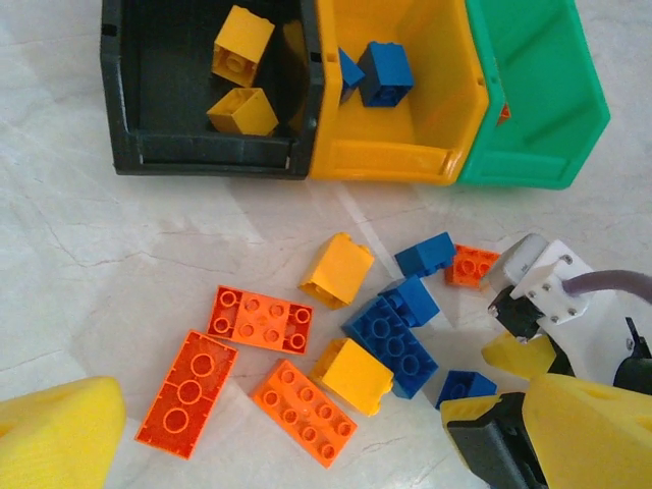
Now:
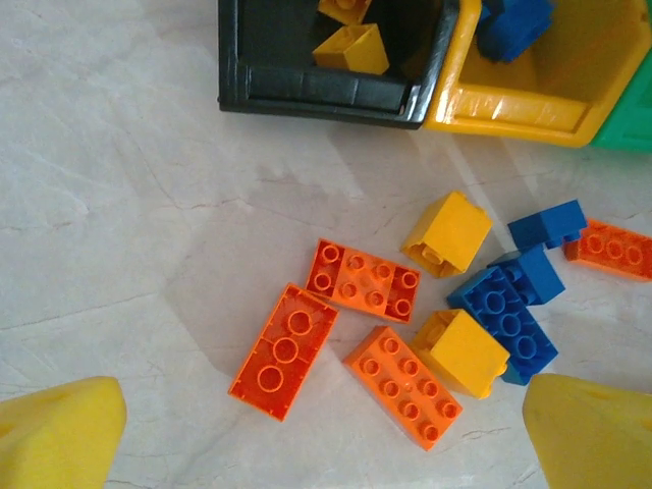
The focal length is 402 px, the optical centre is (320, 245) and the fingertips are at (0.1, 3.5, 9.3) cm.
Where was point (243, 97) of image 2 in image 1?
[138, 162]
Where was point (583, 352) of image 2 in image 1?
[466, 362]
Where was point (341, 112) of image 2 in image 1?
[232, 170]
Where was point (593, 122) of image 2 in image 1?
[455, 165]
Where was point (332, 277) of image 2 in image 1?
[231, 320]
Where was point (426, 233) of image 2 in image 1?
[314, 273]
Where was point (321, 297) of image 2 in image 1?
[221, 340]
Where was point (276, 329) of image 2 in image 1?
[179, 373]
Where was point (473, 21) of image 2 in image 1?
[337, 90]
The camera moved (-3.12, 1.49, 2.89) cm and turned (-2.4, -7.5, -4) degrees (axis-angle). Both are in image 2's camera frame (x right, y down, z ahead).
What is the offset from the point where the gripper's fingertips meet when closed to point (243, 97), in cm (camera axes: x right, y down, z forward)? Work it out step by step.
In image 1: (138, 162)
Lens distortion: small
Without the rotation = (138, 162) rotated by (2.4, 7.5, 4) degrees = (203, 138)
Shift in y = 138 - 97 = 41 px
Pixels from centre = 138 - 245 = -107 px
Depth = (focal length * move down - pixels from centre * move ahead) / shift = (402 * 1.49 - (-107) * 2.89) / 41 = (598.98 - (-309.23)) / 41 = 908.21 / 41 = 22.2 cm
Right of the camera = (x - centre x) * depth / focal length = (243 - 320) * 22.2 / 402 = -4.3 cm
Down from the camera = (y - centre y) * depth / focal length = (97 - 245) * 22.2 / 402 = -8.2 cm
From the fingertips = (right, down, depth) - fingertips = (-4.3, -8.2, 22.2) - (0.1, 3.5, 9.3) = (-4.4, -11.7, 12.9) cm
Is that point where the fingertips would close? no
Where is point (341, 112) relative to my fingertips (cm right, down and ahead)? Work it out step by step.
In image 1: (232, 170)
Lens distortion: small
Without the rotation = (232, 170) rotated by (2.4, 7.5, 4) degrees = (291, 150)
Shift in x = 291 - 341 = -50 px
Pixels from centre = 291 - 320 = -29 px
Depth = (focal length * move right - pixels from centre * move ahead) / shift = (402 * (-3.12) - (-29) * 2.89) / (-50) = (-1254.24 - (-83.81)) / (-50) = -1170.43 / (-50) = 23.4 cm
Right of the camera = (x - centre x) * depth / focal length = (341 - 320) * 23.4 / 402 = 1.2 cm
Down from the camera = (y - centre y) * depth / focal length = (112 - 245) * 23.4 / 402 = -7.7 cm
From the fingertips = (right, down, depth) - fingertips = (1.2, -7.7, 23.4) - (0.1, 3.5, 9.3) = (1.1, -11.2, 14.1) cm
Is that point where the fingertips would close? no
